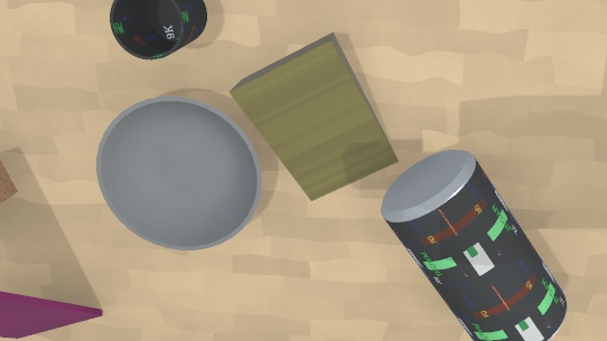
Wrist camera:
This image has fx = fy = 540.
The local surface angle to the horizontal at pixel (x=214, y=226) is 54 deg.
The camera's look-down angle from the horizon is 67 deg.
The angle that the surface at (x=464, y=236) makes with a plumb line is 81 deg.
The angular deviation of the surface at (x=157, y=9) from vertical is 90 deg.
